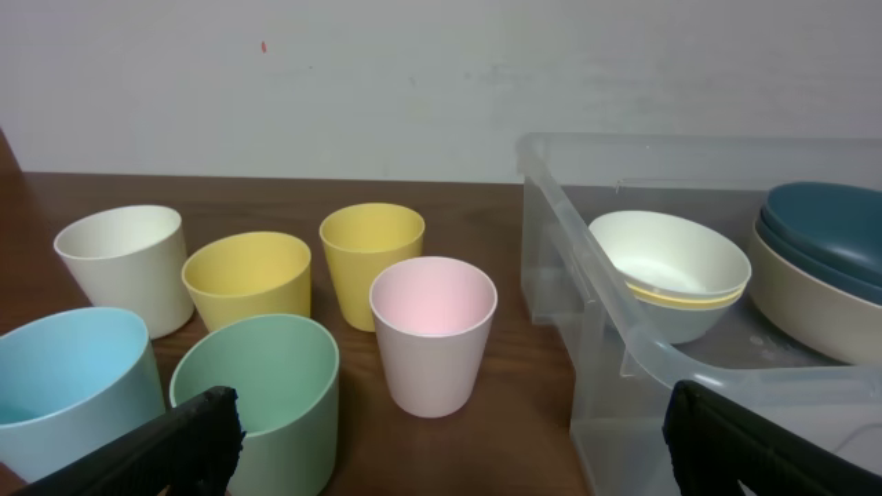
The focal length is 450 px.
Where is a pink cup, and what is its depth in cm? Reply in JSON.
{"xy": [433, 291], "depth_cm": 30.3}
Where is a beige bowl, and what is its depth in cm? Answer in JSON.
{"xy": [828, 318], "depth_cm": 30.6}
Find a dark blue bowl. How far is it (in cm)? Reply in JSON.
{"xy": [822, 215], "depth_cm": 32.9}
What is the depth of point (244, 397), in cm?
25.5
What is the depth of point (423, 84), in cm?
53.3
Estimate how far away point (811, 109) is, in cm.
54.6
